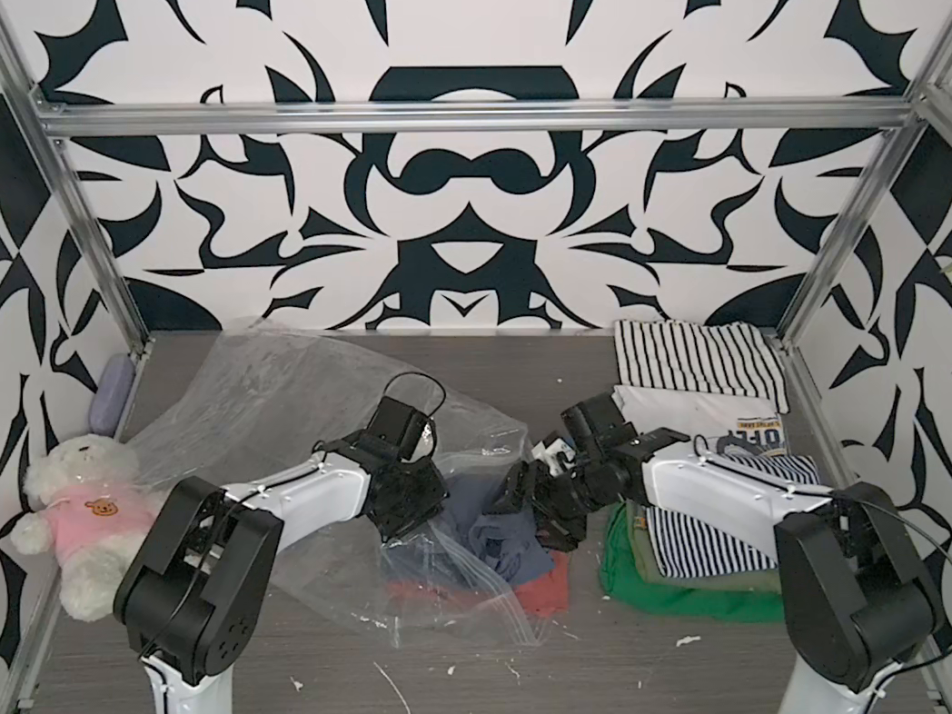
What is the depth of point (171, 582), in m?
0.517
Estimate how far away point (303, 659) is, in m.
0.867
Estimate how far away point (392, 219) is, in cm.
109.1
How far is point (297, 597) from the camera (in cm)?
85.6
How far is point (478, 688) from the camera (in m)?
0.851
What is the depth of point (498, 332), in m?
1.282
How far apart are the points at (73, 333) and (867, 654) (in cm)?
108.2
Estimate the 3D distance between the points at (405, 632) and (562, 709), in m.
0.212
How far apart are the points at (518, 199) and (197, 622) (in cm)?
80.4
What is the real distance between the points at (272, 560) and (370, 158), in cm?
69.7
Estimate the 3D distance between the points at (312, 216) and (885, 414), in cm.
92.1
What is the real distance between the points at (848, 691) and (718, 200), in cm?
78.2
